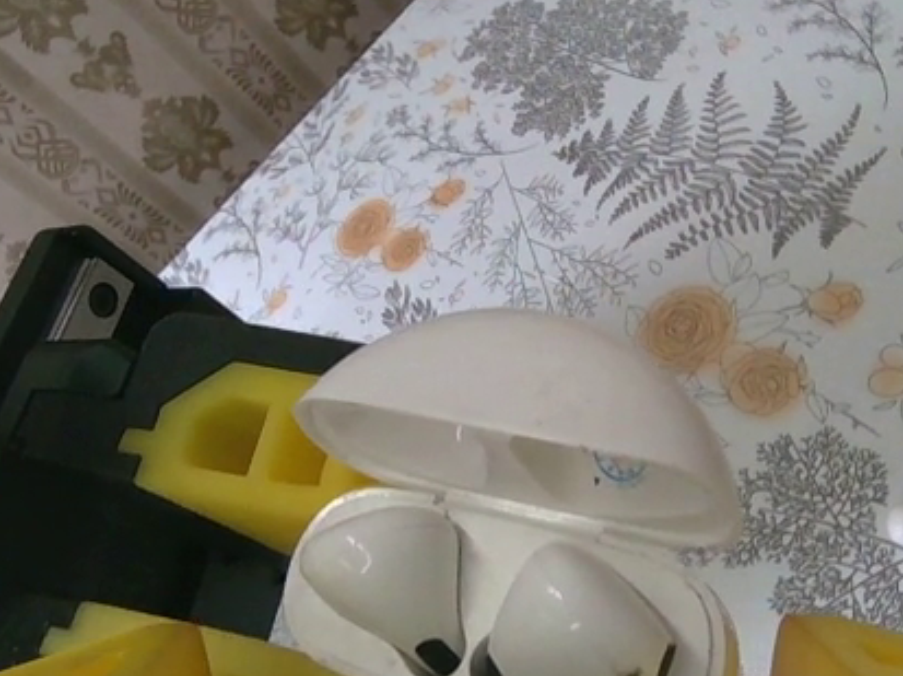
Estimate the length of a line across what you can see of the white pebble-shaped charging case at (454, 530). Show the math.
Actual size ≈ 4.1 cm
Opposite edges: (314, 521), (685, 546)
Size in pixels = √((685 − 314)² + (546 − 521)²) = 372 px
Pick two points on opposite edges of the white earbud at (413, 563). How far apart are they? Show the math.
Actual size ≈ 1.4 cm
Opposite edges: (363, 629), (447, 520)
Size in pixels = √((447 − 363)² + (629 − 520)²) = 138 px
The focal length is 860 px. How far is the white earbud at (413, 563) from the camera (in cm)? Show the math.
Depth = focal length × actual size ÷ size in pixels = 860 × 1.4 ÷ 138 = 8.7 cm
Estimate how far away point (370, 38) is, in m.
0.682
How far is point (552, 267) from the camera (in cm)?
39.8
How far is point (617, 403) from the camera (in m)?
0.076
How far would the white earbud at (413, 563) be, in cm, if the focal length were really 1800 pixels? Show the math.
Depth = focal length × actual size ÷ size in pixels = 1800 × 1.4 ÷ 138 = 18.3 cm
